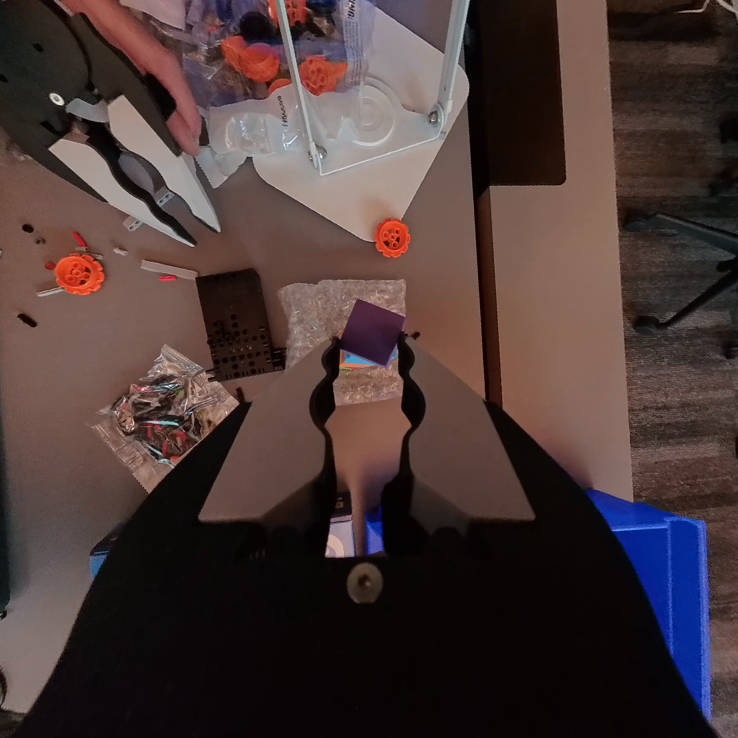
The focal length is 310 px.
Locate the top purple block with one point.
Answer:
(373, 319)

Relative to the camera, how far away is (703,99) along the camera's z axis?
1196mm

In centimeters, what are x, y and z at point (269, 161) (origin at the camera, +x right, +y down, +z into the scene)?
(-10.4, -21.8, 32.4)

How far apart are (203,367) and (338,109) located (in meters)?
0.286

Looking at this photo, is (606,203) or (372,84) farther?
(606,203)

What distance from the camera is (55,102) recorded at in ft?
0.636

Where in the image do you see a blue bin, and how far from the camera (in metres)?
(659, 579), 0.301 metres

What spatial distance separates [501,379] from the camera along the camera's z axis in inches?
14.13

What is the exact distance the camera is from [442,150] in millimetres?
350

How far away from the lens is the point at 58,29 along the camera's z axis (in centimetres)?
17.2

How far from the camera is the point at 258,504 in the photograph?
2.56 inches

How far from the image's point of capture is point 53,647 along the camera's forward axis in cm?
31.2

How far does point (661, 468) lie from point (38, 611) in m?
1.681

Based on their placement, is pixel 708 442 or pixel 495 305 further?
pixel 708 442

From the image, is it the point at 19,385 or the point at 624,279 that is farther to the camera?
the point at 624,279

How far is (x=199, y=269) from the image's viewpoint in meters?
0.325

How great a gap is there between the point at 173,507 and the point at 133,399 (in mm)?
315

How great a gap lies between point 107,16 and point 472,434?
33.5 cm

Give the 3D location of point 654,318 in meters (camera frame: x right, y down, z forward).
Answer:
(1.025, -0.183, 1.113)
